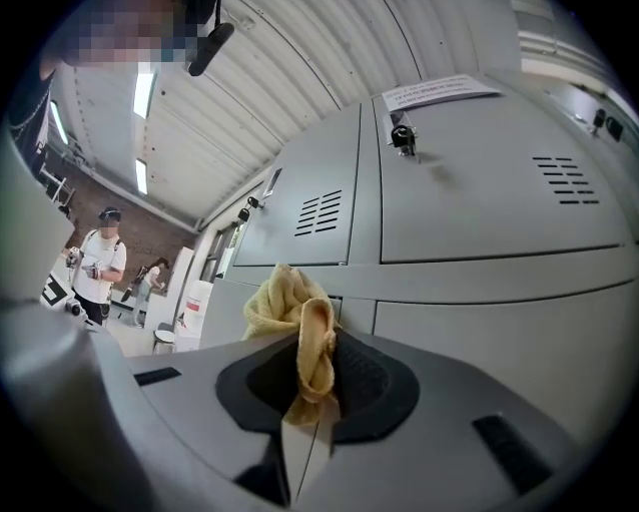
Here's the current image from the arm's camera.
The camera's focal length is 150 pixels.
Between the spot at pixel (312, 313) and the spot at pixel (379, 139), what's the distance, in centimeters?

Somewhere around 24.6 cm.

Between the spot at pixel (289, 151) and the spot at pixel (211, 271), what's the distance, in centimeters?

Somewhere around 341.6 cm.

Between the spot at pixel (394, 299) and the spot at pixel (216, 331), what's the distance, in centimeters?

Somewhere around 27.5 cm.

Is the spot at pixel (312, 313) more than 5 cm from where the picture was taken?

yes

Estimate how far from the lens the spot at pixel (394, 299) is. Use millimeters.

About 104 mm.

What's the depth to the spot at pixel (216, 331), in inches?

8.5 in, roughly.

